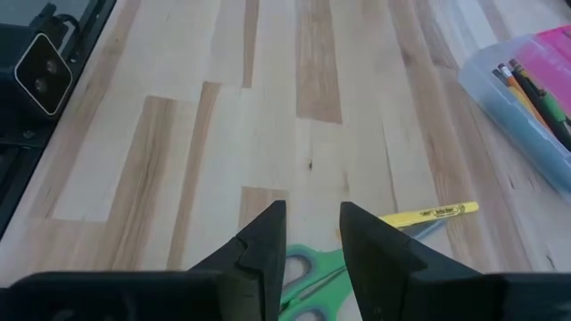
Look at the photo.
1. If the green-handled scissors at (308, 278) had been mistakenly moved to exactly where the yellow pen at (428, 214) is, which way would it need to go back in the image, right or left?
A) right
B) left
B
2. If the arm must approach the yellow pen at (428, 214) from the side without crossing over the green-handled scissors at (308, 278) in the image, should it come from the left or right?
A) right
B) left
A
